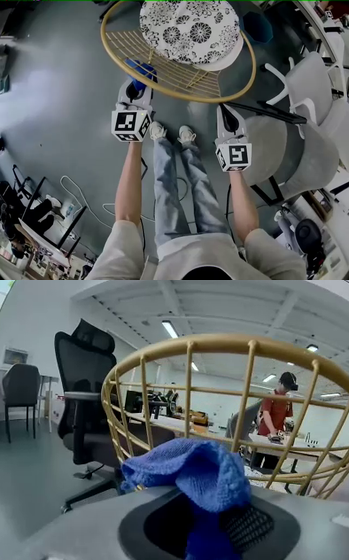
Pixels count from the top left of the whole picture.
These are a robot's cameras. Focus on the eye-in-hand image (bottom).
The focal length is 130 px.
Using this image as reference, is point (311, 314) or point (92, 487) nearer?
point (92, 487)

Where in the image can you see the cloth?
[193, 474]

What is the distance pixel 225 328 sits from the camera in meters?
2.590

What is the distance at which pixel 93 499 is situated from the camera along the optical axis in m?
0.732

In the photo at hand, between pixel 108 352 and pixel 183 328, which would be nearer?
pixel 108 352

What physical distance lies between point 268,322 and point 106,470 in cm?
329.3

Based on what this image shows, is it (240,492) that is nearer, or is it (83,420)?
(240,492)

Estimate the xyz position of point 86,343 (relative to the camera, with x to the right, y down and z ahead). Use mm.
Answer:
(-610, -492, 782)

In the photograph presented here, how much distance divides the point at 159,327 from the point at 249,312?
234.4cm

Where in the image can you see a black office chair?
[83,401]

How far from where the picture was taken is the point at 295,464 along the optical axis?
45.25 inches

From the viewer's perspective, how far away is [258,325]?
1851 mm

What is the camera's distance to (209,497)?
6.9 centimetres

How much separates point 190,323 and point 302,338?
258.1cm

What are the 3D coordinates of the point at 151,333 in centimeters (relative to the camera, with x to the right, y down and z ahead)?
(-80.5, -261.4, 373.4)

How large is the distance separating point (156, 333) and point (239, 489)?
176.85 inches

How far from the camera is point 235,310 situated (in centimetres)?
187.2

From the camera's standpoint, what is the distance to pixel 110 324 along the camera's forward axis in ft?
9.738

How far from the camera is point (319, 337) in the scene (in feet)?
4.642
